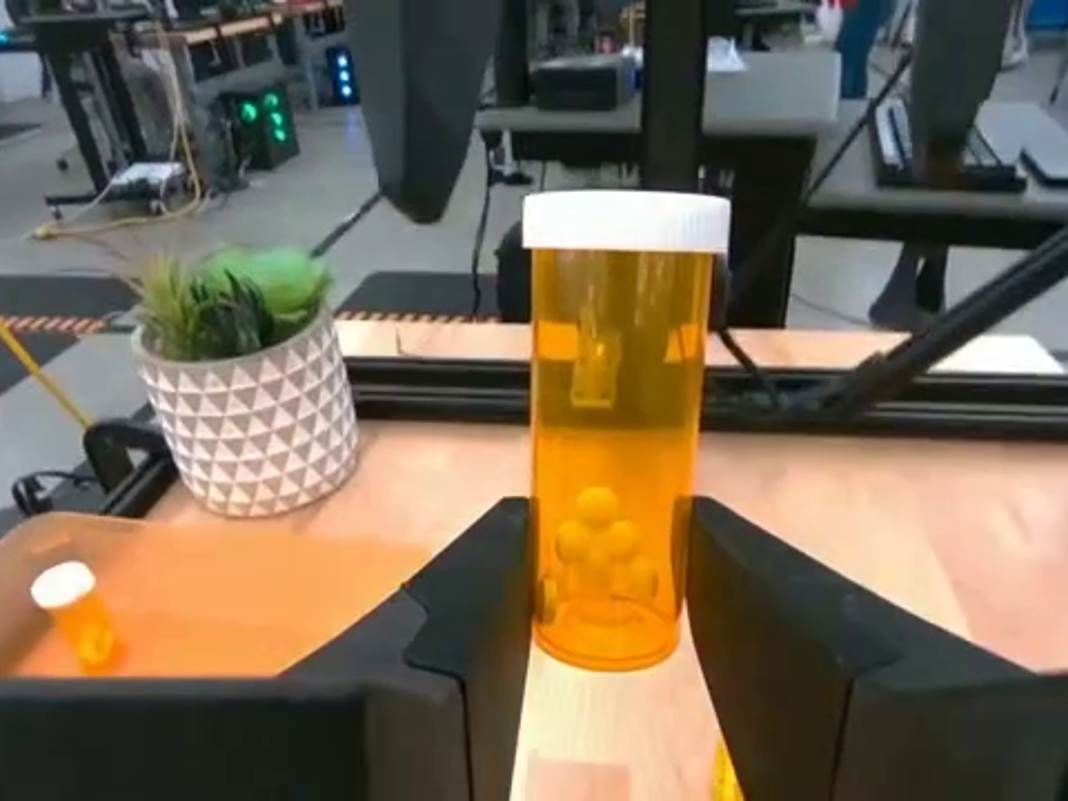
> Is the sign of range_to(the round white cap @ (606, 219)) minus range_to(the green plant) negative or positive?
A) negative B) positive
A
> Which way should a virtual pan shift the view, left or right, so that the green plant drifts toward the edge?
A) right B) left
A
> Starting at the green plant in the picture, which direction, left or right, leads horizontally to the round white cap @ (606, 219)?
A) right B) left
A
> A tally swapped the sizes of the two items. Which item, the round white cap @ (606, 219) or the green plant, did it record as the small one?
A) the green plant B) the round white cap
A
